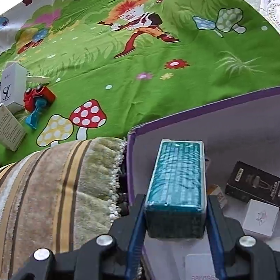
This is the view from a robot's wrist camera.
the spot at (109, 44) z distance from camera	15.6 inches
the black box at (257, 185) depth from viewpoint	9.4 inches
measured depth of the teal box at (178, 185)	4.4 inches
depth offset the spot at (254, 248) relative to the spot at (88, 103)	-9.4 inches
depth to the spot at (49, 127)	11.9 inches
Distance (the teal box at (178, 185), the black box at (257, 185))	7.3 inches
